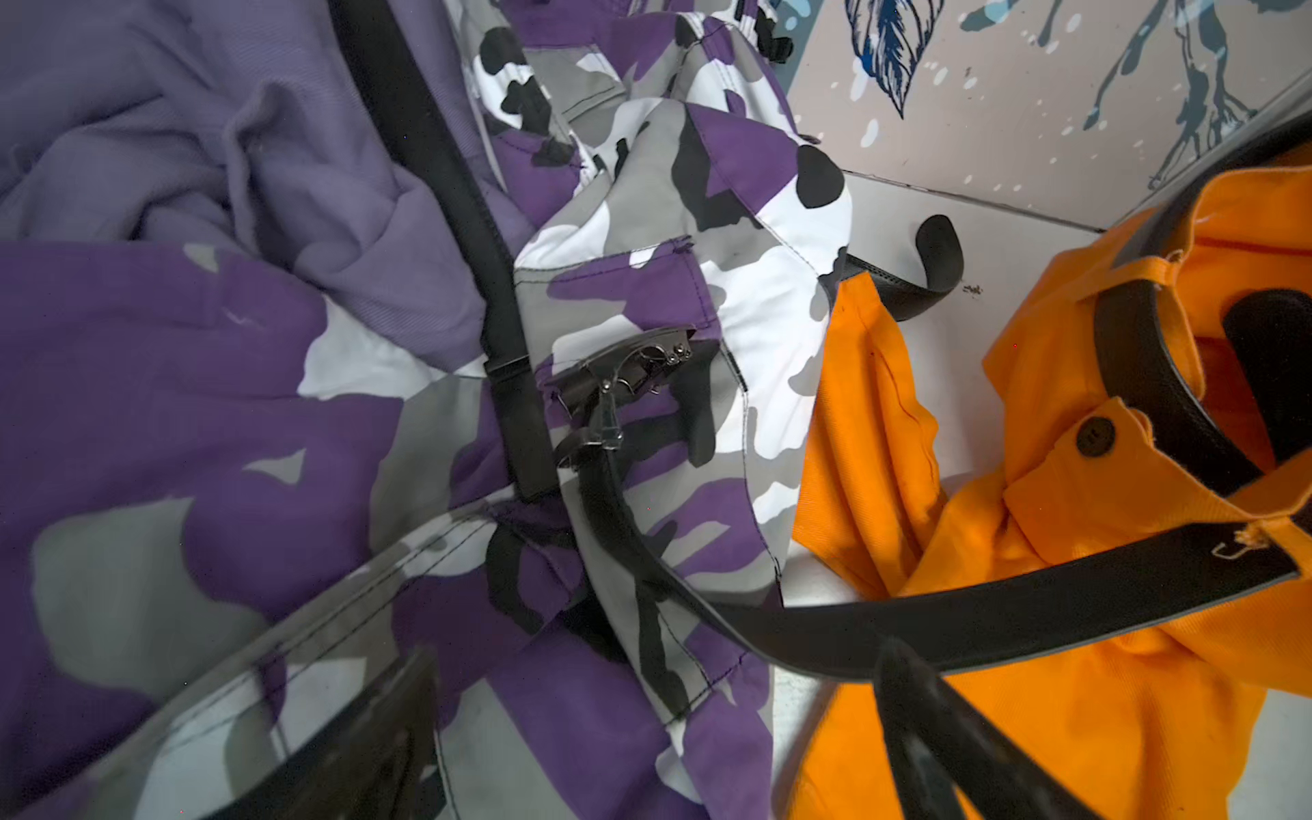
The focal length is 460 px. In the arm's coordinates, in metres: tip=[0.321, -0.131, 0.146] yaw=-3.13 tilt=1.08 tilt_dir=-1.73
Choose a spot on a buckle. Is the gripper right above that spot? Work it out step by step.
Buckle: pixel (626, 371)
Going straight down, the gripper lands at: (565, 697)
Offset right in the picture ≈ 0.007 m
Offset up in the picture ≈ 0.118 m
Picture right, in the arm's axes = (cos(yaw), sin(yaw)) = (cos(-3.13), sin(-3.13)) = (-1.000, -0.012)
Picture up, in the arm's axes = (-sin(yaw), cos(yaw)) = (0.012, -1.000)
Move = offset right × picture right + offset up × picture up = 0.007 × (-1.000, -0.012) + 0.118 × (0.012, -1.000) = (-0.006, -0.118) m
Goal = tip + move = (0.321, -0.131) + (-0.006, -0.118) = (0.315, -0.249) m
Distance to move = √((-0.006)² + (-0.118)²) = 0.118 m
Lined up (within 0.02 m)? 0.118 ≥ 0.02, so no
